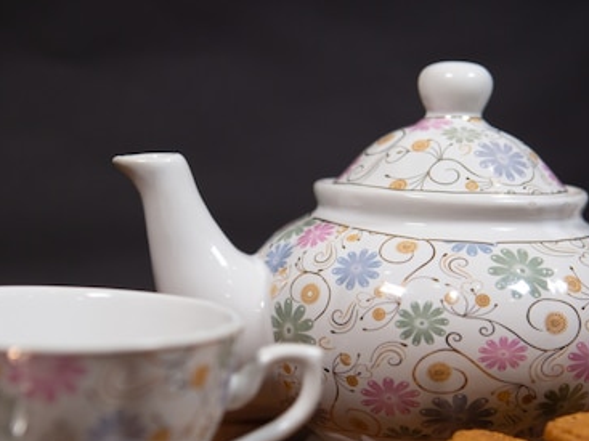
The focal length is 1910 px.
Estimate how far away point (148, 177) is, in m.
0.611
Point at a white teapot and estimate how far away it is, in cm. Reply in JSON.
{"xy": [451, 284], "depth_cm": 58.9}
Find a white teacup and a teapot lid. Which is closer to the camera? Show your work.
White teacup: pixel (71, 411), depth ≈ 47.1 cm
Teapot lid: pixel (453, 145), depth ≈ 61.9 cm
Compare the depths: 47.1 < 61.9
Closer to the camera: white teacup
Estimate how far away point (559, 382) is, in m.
0.598
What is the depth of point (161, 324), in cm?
53.8
